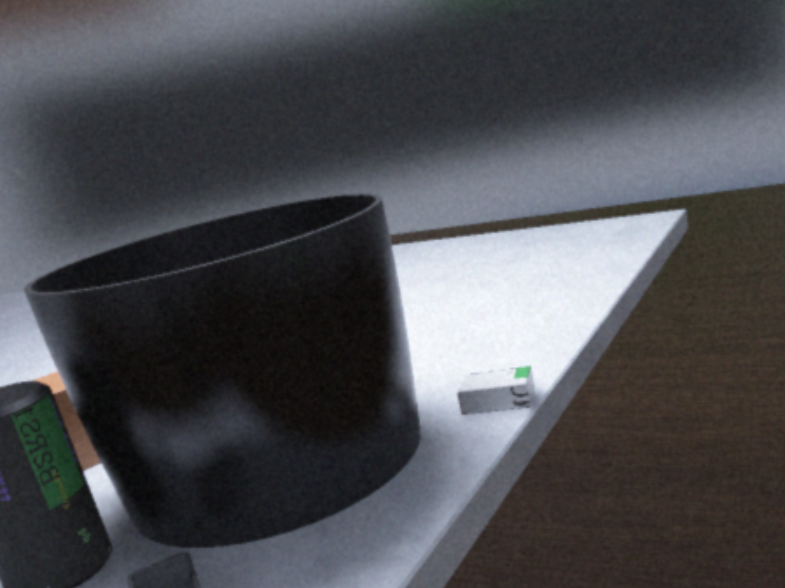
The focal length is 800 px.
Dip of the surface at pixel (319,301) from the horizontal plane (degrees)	88
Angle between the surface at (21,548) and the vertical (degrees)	0
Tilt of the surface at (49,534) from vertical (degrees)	0
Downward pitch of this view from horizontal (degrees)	13
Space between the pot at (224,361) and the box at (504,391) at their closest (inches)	1.2
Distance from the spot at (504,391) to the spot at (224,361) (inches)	8.9
